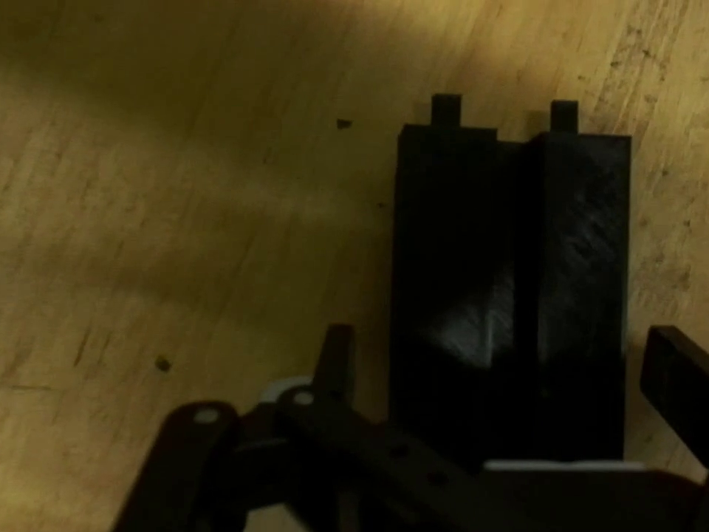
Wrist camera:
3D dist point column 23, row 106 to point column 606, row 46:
18.3 centimeters.
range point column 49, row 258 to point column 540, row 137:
15.1 centimeters.
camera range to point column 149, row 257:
17.1 centimeters.
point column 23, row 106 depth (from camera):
17.1 centimeters.
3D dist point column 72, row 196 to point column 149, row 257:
2.9 centimeters.
